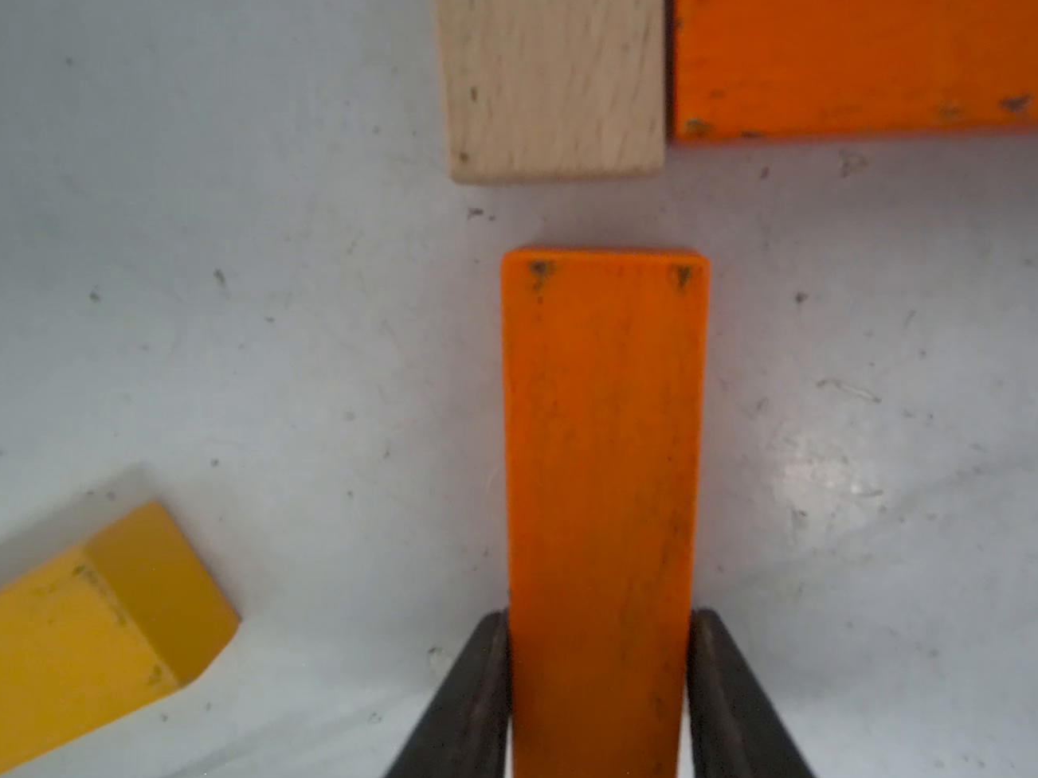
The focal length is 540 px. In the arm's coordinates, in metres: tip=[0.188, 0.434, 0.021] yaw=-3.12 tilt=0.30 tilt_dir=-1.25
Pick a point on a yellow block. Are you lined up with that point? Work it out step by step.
Yellow block: at (21, 651)
Going straight down, the gripper lands at: (602, 639)
Gap right in the image: about -0.097 m
Gap up in the image: about 0.001 m
Image right, in the arm's axes = (cos(yaw), sin(yaw)) = (cos(-3.12), sin(-3.12)) = (-1.000, -0.022)
Image up, in the arm's axes = (-sin(yaw), cos(yaw)) = (0.022, -1.000)
Move = gap right * image right + gap up * image up = -0.097 * (-1.000, -0.022) + 0.001 * (0.022, -1.000) = (0.097, 0.001) m
New position = tip + move = (0.188, 0.434) + (0.097, 0.001) = (0.285, 0.435) m
Distance to move = sqrt(0.097^2 + 0.001^2) = 0.097 m
Lined up (within 0.02 m)? 0.097 >= 0.02, so no
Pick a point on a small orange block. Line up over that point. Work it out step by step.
Small orange block: at (601, 478)
Going straight down, the gripper lands at: (602, 639)
Gap right in the image: about 0.001 m
Gap up in the image: about 0.034 m
Image right, in the arm's axes = (cos(yaw), sin(yaw)) = (cos(-3.12), sin(-3.12)) = (-1.000, -0.022)
Image up, in the arm's axes = (-sin(yaw), cos(yaw)) = (0.022, -1.000)
Move = gap right * image right + gap up * image up = 0.001 * (-1.000, -0.022) + 0.034 * (0.022, -1.000) = (0.000, -0.034) m
New position = tip + move = (0.188, 0.434) + (0.000, -0.034) = (0.188, 0.400) m
Distance to move = sqrt(0.000^2 + (-0.034)^2) = 0.034 m
Lined up before the move (within 0.02 m)? 0.034 >= 0.02, so no
